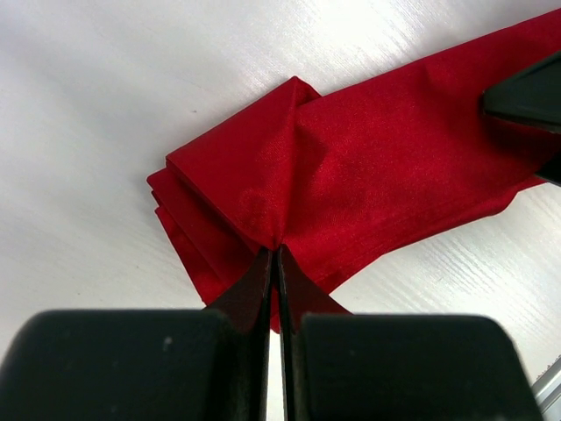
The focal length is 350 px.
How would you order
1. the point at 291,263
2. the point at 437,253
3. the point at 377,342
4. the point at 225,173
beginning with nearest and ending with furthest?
the point at 377,342, the point at 291,263, the point at 225,173, the point at 437,253

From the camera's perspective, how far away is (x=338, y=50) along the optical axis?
0.160 m

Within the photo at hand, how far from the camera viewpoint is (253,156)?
144mm

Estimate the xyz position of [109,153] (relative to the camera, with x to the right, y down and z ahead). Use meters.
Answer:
(-0.078, -0.027, 0.155)

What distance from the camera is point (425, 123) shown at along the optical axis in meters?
0.163

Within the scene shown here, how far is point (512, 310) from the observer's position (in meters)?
0.225

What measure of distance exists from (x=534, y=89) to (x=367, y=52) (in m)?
0.071

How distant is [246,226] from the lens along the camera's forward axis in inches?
5.64

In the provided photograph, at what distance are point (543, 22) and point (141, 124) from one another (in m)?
0.192

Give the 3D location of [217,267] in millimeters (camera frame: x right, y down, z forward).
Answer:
(-29, 25, 155)

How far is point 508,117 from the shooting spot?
0.142 m

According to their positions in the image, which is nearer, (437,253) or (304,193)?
(304,193)

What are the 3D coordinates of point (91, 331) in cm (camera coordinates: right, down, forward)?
(-1.8, 1.2, 3.3)

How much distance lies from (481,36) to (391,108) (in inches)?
2.48

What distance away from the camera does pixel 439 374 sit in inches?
1.20

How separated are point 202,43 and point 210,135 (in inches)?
1.58

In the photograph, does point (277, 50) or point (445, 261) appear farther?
point (445, 261)

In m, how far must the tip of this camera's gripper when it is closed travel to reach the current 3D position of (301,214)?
0.025

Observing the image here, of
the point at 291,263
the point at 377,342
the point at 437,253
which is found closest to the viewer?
the point at 377,342

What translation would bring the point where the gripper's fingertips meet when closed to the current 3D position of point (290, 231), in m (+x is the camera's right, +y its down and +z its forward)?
(0.008, -0.009, 0.013)

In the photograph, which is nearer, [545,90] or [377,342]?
[377,342]

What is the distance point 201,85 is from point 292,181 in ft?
0.194

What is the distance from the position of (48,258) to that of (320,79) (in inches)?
6.11

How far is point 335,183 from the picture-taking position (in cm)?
16.2

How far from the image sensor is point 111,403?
29mm

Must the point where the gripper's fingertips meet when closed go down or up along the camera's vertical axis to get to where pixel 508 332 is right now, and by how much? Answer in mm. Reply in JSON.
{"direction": "down", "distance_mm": 63}

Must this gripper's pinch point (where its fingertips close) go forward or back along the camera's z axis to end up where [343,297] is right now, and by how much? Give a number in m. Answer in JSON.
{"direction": "forward", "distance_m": 0.049}
